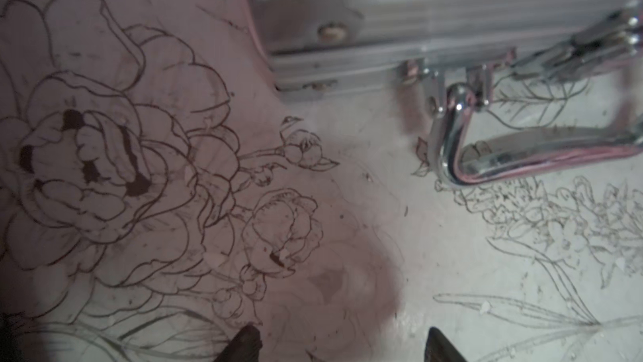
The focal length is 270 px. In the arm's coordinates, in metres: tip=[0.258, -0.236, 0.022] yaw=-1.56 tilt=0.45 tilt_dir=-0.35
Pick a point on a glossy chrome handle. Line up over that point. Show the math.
Glossy chrome handle: pixel (539, 150)
Going straight down, the gripper lands at: (338, 322)
Offset right in the image ≈ 0.079 m
Offset up in the image ≈ 0.064 m
Image right, in the arm's axes = (cos(yaw), sin(yaw)) = (cos(-1.56), sin(-1.56)) = (0.011, -1.000)
Image up, in the arm's axes = (-sin(yaw), cos(yaw)) = (1.000, 0.011)
Move = offset right × image right + offset up × image up = 0.079 × (0.011, -1.000) + 0.064 × (1.000, 0.011) = (0.065, -0.078) m
Goal = tip + move = (0.258, -0.236) + (0.065, -0.078) = (0.323, -0.314) m
Length of the move = √(0.065² + (-0.078)²) = 0.102 m
Already lined up (within 0.02 m)? 0.102 ≥ 0.02, so no
